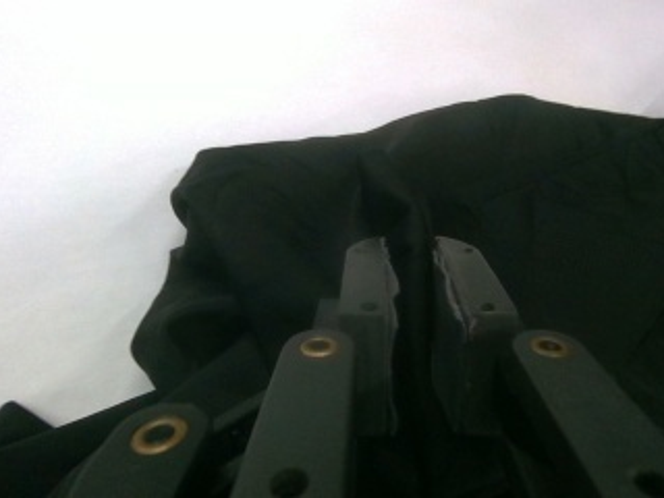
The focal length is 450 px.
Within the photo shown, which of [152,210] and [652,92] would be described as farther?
[652,92]

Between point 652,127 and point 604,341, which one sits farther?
point 652,127

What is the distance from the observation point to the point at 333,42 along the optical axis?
25.0 cm

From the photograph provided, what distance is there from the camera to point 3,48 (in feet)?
0.669

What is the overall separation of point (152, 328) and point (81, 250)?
0.161ft

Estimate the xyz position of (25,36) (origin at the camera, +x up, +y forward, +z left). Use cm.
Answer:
(9.6, 21.1, 13.7)

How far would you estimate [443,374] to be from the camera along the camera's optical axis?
0.083 m

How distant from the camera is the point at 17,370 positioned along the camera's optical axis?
0.434ft

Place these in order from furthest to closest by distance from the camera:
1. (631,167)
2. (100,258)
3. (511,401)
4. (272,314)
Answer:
(631,167)
(100,258)
(272,314)
(511,401)

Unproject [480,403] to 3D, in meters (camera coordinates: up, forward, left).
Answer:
(-0.026, 0.074, -0.025)

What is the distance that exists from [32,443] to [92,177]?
0.339ft

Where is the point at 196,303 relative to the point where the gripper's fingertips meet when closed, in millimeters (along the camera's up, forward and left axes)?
(-9, 20, 57)

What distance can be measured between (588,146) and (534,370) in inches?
8.06

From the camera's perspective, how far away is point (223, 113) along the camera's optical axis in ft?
0.670

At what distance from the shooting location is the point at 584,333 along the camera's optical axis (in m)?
0.173

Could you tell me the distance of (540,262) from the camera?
189 millimetres

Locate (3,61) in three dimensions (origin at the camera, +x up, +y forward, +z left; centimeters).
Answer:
(8.0, 20.0, 14.0)

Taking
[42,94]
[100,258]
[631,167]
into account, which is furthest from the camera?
[631,167]

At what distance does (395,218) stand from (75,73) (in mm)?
162

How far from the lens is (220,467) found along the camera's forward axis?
0.059m

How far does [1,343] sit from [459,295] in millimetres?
132

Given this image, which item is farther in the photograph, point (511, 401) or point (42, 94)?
point (42, 94)

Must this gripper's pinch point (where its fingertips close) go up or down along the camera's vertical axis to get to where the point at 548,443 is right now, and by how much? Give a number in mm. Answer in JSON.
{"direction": "down", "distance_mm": 17}

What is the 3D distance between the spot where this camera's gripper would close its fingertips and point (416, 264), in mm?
6

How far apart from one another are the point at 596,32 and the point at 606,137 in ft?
0.474

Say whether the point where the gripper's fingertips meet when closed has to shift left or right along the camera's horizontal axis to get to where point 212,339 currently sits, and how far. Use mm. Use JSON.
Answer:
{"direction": "left", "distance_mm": 52}

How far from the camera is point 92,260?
155 mm
